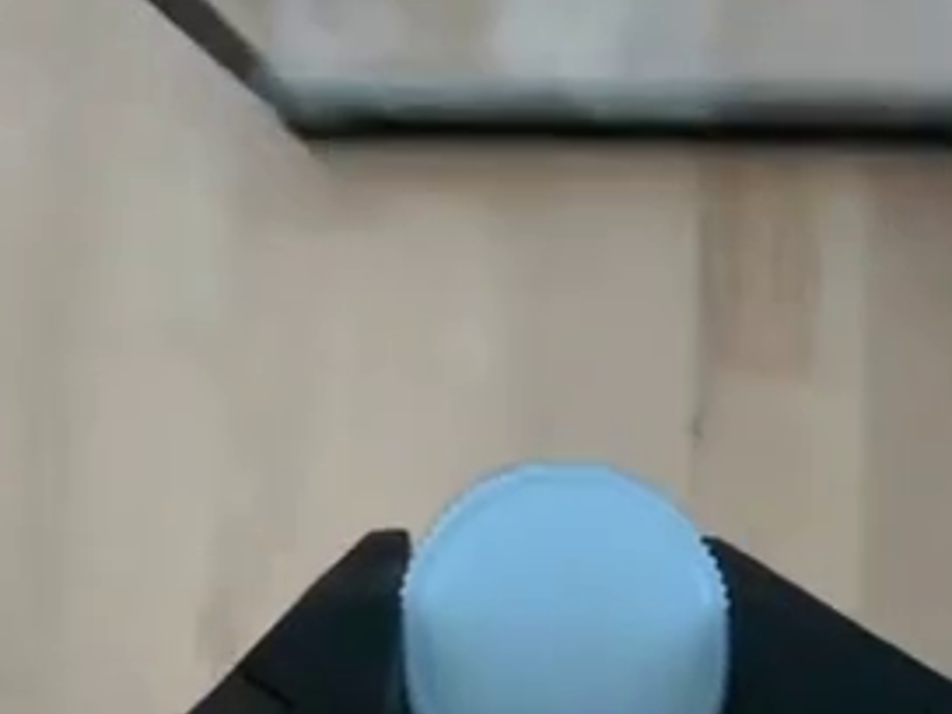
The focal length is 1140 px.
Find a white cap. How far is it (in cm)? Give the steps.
Position in the image: (561, 589)
Edges: (407, 644), (726, 644)
Apparent span = 726 − 407 = 319 px
True span ≈ 2.5 cm
Depth = focal length × true span / apparent span = 1140 × 2.5 / 319 = 8.9 cm
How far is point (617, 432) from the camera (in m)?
0.325
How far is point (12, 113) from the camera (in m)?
0.358
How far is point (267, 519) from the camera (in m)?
0.337
